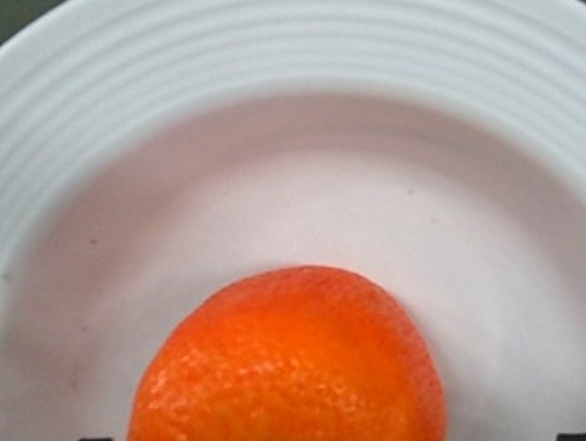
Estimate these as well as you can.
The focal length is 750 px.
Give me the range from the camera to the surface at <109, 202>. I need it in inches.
about 6.9 inches

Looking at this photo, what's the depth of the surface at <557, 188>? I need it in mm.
about 155 millimeters

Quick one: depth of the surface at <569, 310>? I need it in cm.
about 16.8 centimeters

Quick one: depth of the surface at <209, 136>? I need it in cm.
about 17.0 centimeters

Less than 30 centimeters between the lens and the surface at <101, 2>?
yes

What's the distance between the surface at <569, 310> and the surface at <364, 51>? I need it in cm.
about 7.6 centimeters

